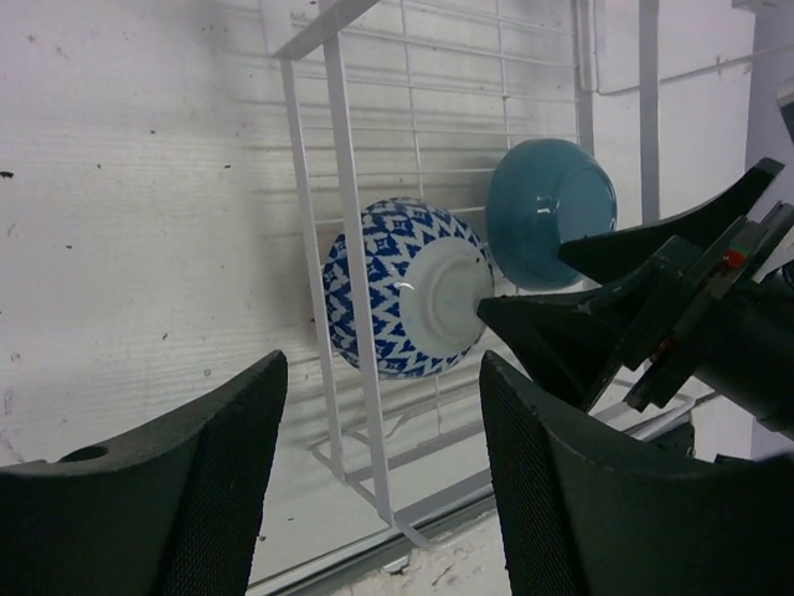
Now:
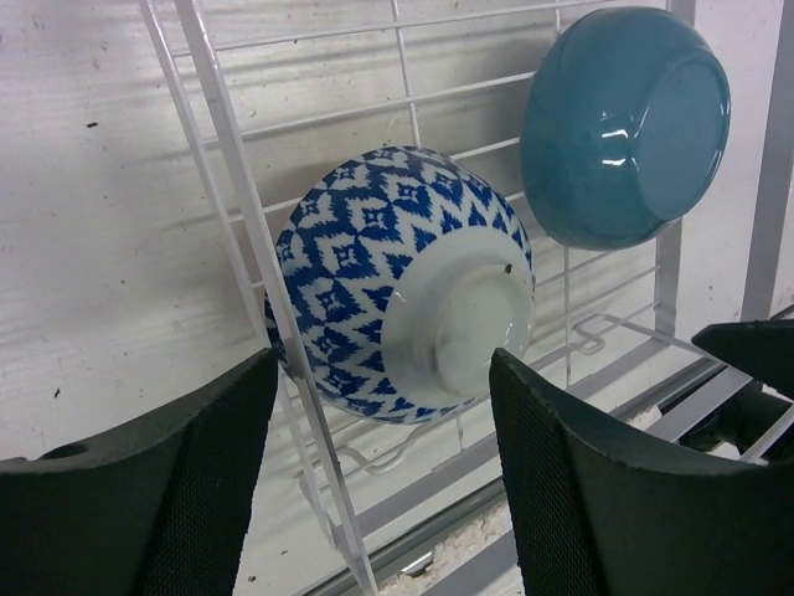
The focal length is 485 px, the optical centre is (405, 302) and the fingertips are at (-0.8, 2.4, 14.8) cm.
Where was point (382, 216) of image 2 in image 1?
[404, 224]
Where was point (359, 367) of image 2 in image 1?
[384, 312]
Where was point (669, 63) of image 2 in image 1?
[572, 168]
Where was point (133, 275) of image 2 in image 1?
[230, 264]
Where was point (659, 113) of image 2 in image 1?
[568, 198]
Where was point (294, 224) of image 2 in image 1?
[348, 230]
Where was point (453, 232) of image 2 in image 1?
[445, 238]
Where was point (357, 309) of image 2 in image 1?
[387, 274]
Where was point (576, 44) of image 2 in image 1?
[519, 154]
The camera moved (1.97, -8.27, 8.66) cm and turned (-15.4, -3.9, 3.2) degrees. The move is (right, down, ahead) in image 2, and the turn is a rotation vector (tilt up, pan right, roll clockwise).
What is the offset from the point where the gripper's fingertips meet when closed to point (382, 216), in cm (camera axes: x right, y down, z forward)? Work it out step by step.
Match in image 1: (404, 224)
Lens distortion: small
Without the rotation = (404, 224) rotated by (15.4, 3.9, -3.2) degrees = (430, 80)
Disparity in y = 80 - 216 = -136 px
Pixels from centre = 80 - 302 = -222 px
Depth = (focal length * move down - pixels from centre * move ahead) / disparity = (485 * (-8.27) - (-222) * 8.66) / (-136) = (-4010.95 - (-1922.52)) / (-136) = -2088.43 / (-136) = 15.4 cm
Right of the camera = (x - centre x) * depth / focal length = (382 - 405) * 15.4 / 485 = -0.7 cm
Down from the camera = (y - centre y) * depth / focal length = (216 - 302) * 15.4 / 485 = -2.7 cm
Offset = (right, down, depth) - fingertips = (-0.7, -2.7, 15.4) - (-0.8, 2.4, 14.8) = (0.1, -5.1, 0.6) cm
Between the fingers? no
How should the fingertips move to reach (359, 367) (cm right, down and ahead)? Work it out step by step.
Match in image 1: (384, 312)
Lens distortion: small
Without the rotation = (384, 312) rotated by (15.4, 3.9, -3.2) degrees = (414, 179)
Disparity in y = 179 - 367 = -188 px
Pixels from centre = 179 - 302 = -123 px
Depth = (focal length * move down - pixels from centre * move ahead) / disparity = (485 * (-8.27) - (-123) * 8.66) / (-188) = (-4010.95 - (-1065.18)) / (-188) = -2945.77 / (-188) = 15.7 cm
Right of the camera = (x - centre x) * depth / focal length = (359 - 405) * 15.7 / 485 = -1.5 cm
Down from the camera = (y - centre y) * depth / focal length = (367 - 302) * 15.7 / 485 = 2.1 cm
Offset = (right, down, depth) - fingertips = (-1.5, 2.1, 15.7) - (-0.8, 2.4, 14.8) = (-0.7, -0.3, 0.9) cm
Between the fingers? maybe
